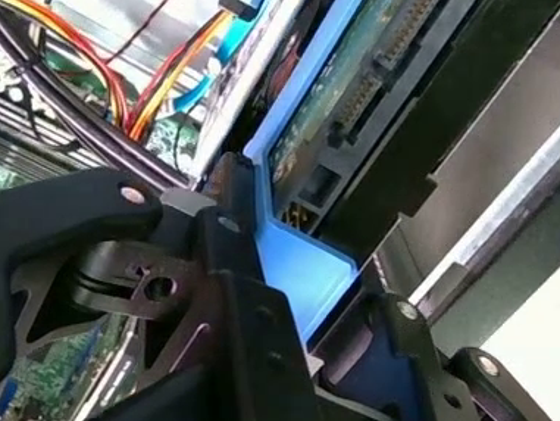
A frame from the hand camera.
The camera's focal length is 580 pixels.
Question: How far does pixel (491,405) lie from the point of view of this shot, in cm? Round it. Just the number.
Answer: 11

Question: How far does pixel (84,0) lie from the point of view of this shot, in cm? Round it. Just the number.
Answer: 30

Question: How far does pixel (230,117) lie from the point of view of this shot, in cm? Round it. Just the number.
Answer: 18

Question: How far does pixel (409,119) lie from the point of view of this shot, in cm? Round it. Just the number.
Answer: 14

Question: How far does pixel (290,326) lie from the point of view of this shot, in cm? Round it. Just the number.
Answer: 9

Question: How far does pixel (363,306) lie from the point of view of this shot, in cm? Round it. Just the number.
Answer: 13

